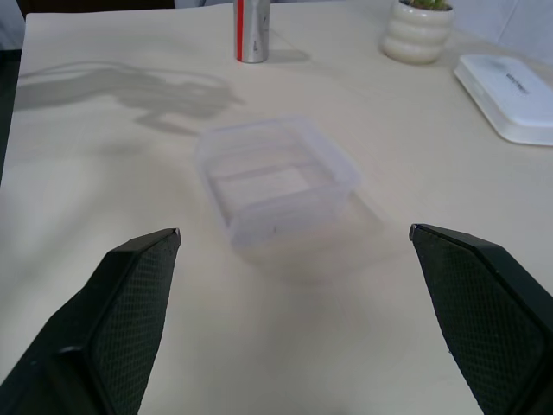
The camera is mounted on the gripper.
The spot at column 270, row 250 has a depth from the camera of 233 mm.
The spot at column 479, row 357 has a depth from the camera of 70 mm.
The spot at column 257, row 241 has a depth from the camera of 237 mm.
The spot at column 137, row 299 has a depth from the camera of 70 mm.
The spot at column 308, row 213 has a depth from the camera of 261 mm.
